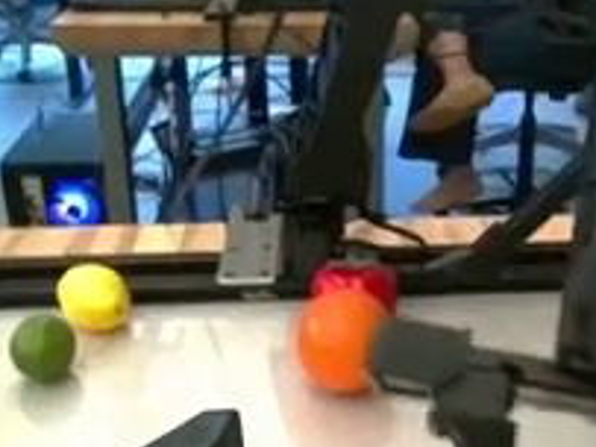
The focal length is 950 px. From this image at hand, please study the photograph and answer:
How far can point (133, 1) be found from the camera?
7.239ft

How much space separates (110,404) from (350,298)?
0.19 metres

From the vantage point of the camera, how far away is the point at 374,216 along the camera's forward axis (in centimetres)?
89.7

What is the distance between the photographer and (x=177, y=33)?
206.1 centimetres

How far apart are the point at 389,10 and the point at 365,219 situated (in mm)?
300

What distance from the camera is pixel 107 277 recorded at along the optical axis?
0.79m

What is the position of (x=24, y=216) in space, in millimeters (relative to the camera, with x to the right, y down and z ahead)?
(-647, -13, 2381)

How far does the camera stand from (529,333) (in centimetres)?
76.6

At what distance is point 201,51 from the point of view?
2.08 metres

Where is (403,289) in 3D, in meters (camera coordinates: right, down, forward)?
(0.096, 0.059, 0.840)

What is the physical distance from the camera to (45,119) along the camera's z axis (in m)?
2.66

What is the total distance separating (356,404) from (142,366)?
0.572 ft

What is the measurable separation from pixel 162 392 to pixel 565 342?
448 mm

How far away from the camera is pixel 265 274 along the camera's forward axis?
84.8 cm

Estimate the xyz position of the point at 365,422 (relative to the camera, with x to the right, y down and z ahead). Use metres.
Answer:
(0.048, 0.139, 0.657)

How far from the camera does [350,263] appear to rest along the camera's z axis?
2.790 feet
